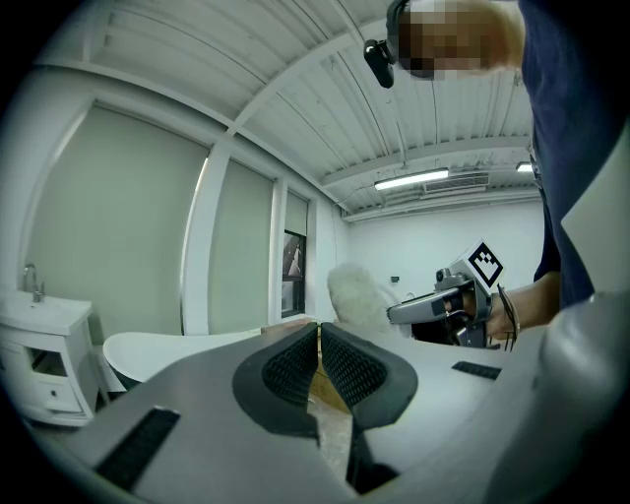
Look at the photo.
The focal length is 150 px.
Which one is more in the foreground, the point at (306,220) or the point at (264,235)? The point at (264,235) sits closer.
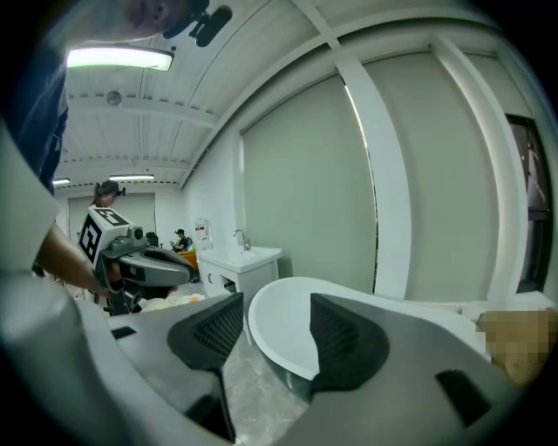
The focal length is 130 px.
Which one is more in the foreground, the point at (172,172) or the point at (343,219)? The point at (343,219) sits closer.
